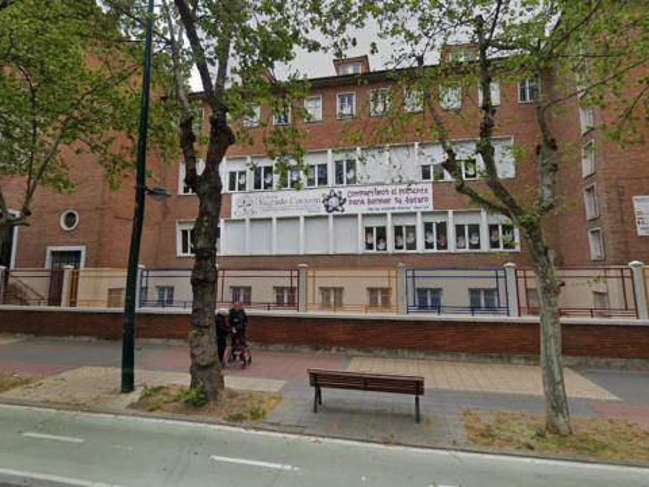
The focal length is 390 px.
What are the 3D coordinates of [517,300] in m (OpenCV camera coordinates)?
(5.30, 1.59, 11.04)

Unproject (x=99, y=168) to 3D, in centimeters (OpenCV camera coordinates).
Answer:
(-1185, -394, 1983)

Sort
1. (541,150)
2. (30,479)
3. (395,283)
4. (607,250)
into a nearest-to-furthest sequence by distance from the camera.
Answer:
(30,479)
(541,150)
(395,283)
(607,250)

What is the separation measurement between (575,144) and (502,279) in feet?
17.0

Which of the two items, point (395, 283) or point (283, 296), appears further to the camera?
point (283, 296)

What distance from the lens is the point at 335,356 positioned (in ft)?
36.9

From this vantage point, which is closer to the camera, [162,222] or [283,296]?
[283,296]

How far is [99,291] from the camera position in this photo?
15.5 meters

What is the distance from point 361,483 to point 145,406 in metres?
4.23

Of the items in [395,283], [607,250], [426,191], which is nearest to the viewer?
[395,283]

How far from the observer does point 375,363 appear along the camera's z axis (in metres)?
10.5

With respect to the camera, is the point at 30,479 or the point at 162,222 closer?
the point at 30,479

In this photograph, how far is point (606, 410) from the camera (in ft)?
23.6

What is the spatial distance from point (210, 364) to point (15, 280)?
13.9 metres

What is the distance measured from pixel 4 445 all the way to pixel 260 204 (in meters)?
16.7

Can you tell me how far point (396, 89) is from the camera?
852 centimetres

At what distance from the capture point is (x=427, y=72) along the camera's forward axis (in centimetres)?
764

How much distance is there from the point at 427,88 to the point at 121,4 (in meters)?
6.46

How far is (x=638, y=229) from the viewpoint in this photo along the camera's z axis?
1498 centimetres

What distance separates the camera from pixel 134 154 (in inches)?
428

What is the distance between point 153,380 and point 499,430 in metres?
6.80

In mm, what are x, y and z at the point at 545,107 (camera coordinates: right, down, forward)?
(3589, -2217, 6536)

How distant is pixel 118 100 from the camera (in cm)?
978
